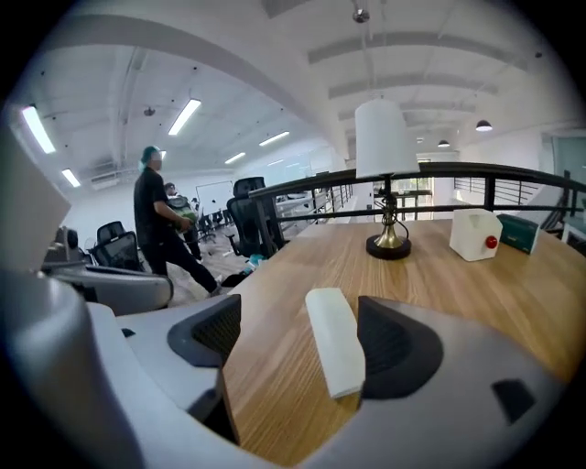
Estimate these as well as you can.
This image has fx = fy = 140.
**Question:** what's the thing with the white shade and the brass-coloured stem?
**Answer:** it's a table lamp with a dark round base.

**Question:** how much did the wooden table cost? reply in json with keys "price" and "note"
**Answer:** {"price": null, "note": "can't tell the price of the table from a photo"}

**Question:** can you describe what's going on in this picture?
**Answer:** a gripper is reaching over a wooden table, with a pale oblong object between its two dark-padded fingers. a lamp and a couple of box-like things sit further back on the table, near a black railing. behind that is a bright white office-like space with black chairs and a person in dark clothes standing off to the left.

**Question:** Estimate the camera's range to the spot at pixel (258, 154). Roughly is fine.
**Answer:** 18ft

